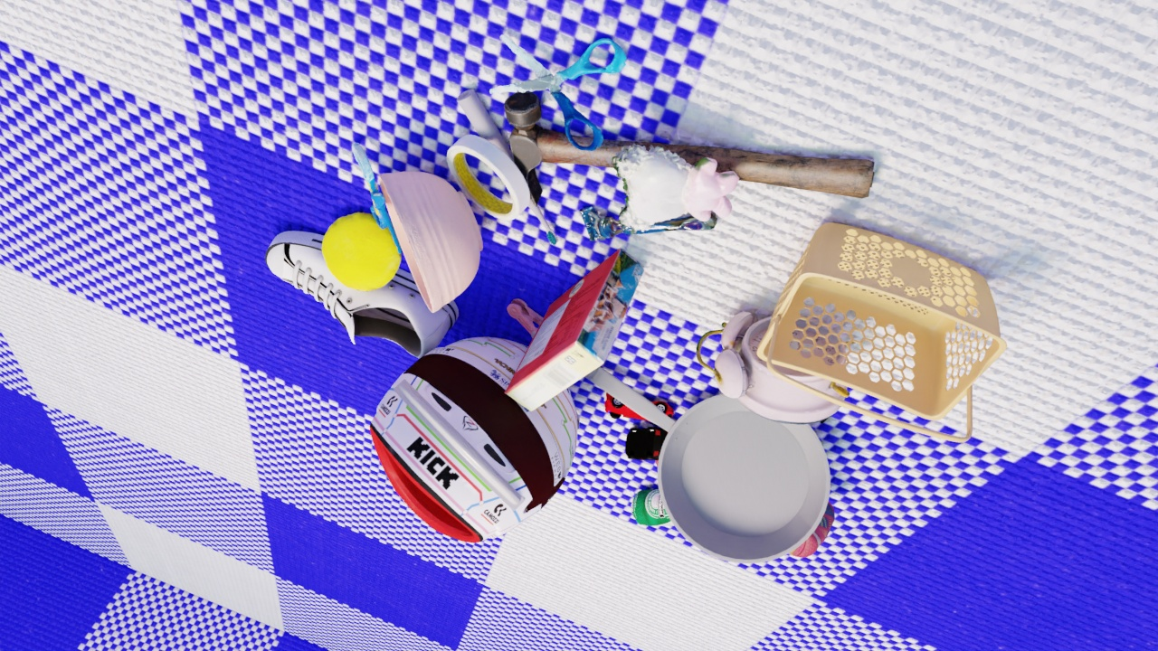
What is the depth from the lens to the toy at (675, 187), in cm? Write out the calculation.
Edges: (619, 176), (738, 177)
Real size across the line of sight ≈ 10.6 cm
Size in pixels = √((738 - 619)² + (177 - 176)²) = 119 px
Focal length ≈ 830 px
Distance = focal length · real size / size in pixels = 830 · 10.6 / 119 = 73.9 cm
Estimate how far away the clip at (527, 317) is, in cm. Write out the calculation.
Edges: (510, 302), (538, 329)
Real size across the line of sight ≈ 4.7 cm
Size in pixels = √((538 - 510)² + (329 - 302)²) = 39 px
Distance = focal length · real size / size in pixels = 830 · 4.7 / 39 = 100.0 cm
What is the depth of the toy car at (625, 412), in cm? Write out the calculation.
Edges: (604, 405), (675, 410)
Real size across the line of sight ≈ 9.1 cm
Size in pixels = √((675 - 604)² + (410 - 405)²) = 71 px
Distance = focal length · real size / size in pixels = 830 · 9.1 / 71 = 106.4 cm
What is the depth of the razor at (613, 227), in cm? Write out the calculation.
Edges: (581, 215), (715, 226)
Real size across the line of sight ≈ 13.4 cm
Size in pixels = √((715 - 581)² + (226 - 215)²) = 134 px
Distance = focal length · real size / size in pixels = 830 · 13.4 / 134 = 83.0 cm
